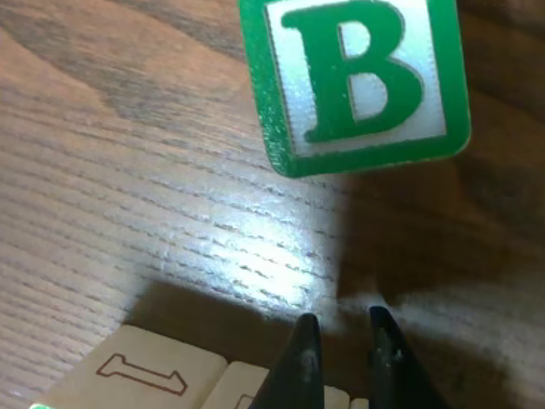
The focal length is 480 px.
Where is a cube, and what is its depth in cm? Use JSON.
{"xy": [350, 14], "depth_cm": 6.7}
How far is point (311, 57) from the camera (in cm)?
6.9
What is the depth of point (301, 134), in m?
0.071
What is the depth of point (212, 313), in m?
0.115
